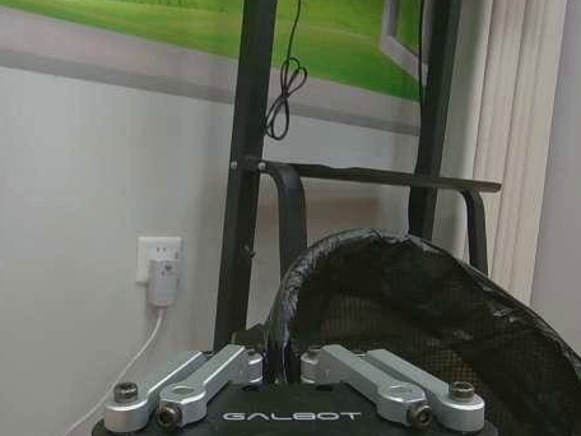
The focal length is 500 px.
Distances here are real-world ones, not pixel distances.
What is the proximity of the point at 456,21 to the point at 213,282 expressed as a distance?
784 millimetres

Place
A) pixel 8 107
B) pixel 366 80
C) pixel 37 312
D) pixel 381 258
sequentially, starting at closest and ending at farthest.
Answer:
pixel 381 258
pixel 8 107
pixel 37 312
pixel 366 80

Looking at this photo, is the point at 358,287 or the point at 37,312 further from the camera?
the point at 37,312

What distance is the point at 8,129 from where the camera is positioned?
72.1cm

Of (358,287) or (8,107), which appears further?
(8,107)

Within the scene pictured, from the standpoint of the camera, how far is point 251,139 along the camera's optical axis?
32.55 inches

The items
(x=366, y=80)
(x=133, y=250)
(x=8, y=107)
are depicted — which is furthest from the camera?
(x=366, y=80)

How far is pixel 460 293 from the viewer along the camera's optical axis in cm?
30.6

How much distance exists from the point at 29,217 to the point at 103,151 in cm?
15.9

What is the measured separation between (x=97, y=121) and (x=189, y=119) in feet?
0.555

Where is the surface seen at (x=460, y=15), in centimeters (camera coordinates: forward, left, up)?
(122.1, -40.1, 47.9)

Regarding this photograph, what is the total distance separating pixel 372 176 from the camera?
0.772m

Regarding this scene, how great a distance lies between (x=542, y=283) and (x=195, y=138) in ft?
3.576

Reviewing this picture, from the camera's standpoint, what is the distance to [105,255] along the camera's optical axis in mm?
839

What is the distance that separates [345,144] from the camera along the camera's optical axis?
1.157 m

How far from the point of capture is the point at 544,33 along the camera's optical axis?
132.8cm

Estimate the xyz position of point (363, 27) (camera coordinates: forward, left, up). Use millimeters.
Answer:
(1141, -163, 427)

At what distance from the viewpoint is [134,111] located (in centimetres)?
83.9

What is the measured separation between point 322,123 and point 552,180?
74.2 cm

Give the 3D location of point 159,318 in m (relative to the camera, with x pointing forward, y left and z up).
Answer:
(0.913, 0.242, -0.186)

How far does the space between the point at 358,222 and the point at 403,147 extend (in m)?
0.236

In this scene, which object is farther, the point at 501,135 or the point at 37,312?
the point at 501,135

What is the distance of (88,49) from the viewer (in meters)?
0.779
